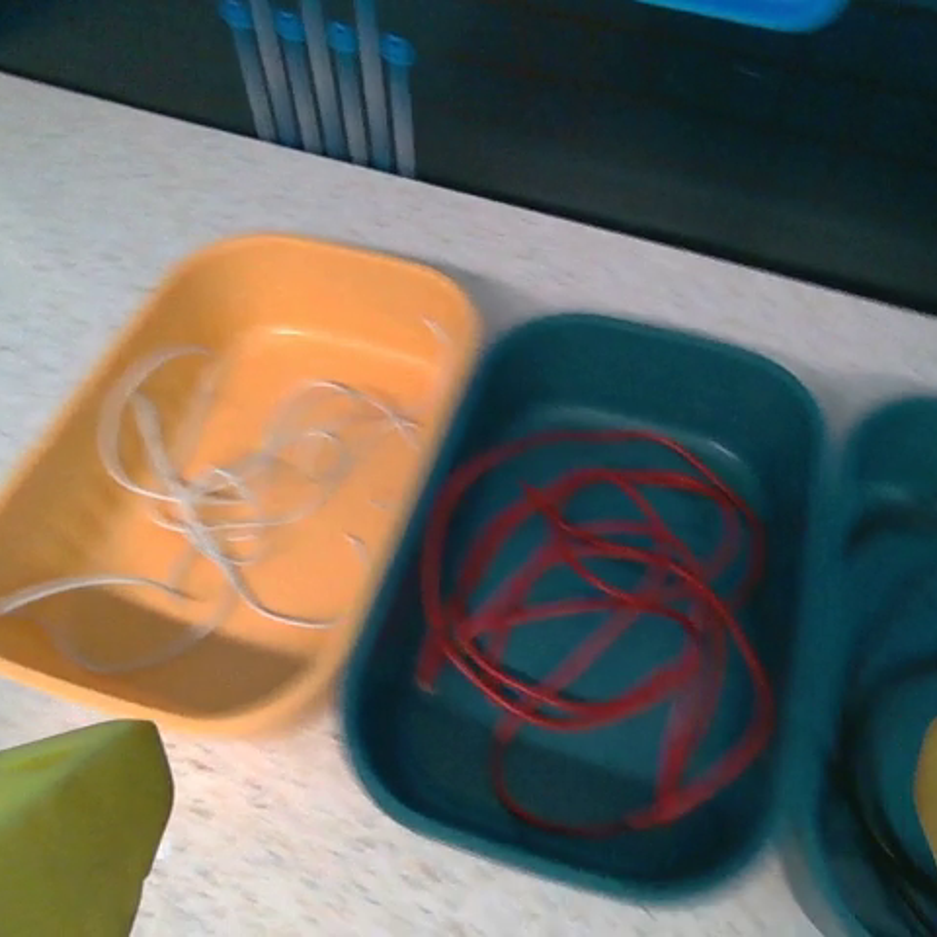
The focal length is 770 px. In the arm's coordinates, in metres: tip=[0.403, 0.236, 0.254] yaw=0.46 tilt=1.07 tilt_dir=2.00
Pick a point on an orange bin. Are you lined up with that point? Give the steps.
Orange bin: pixel (20, 584)
Where the gripper would land, going straight down: (510, 923)
Gap right in the picture ≈ -0.209 m
Gap up in the picture ≈ 0.120 m
Picture right, in the arm's axes = (cos(yaw), sin(yaw)) = (cos(0.46), sin(0.46)) = (0.896, 0.444)
Picture up, in the arm's axes = (-sin(yaw), cos(yaw)) = (-0.444, 0.896)
Move = gap right × picture right + gap up × picture up = -0.209 × (0.896, 0.444) + 0.120 × (-0.444, 0.896) = (-0.241, 0.015) m
Target = tip + move = (0.403, 0.236) + (-0.241, 0.015) = (0.162, 0.251) m
Length of the move = √((-0.241)² + 0.015²) = 0.241 m
Lined up (within 0.02 m)? 0.241 ≥ 0.02, so no
